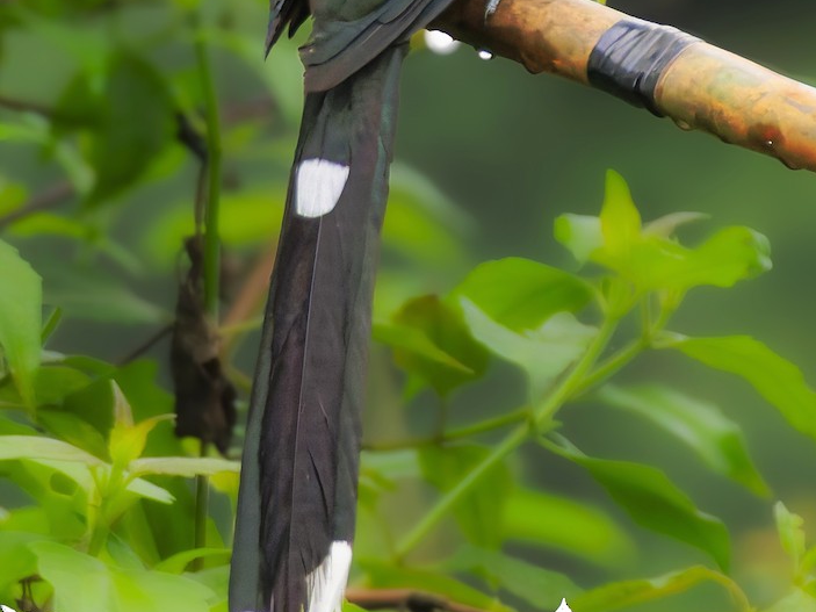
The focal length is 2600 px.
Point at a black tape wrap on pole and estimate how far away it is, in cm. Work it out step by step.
Location: (635, 59)
Edges: (594, 86), (680, 30)
Size in the image = sqrt((680 - 594)**2 + (86 - 30)**2) = 103 px
Real size ~ 2.7 cm
Depth = focal length * real size / size in the image = 2600 * 2.7 / 103 = 68.2 cm
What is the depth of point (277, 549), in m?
0.65
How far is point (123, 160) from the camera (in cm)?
79.0
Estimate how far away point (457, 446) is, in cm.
72.7
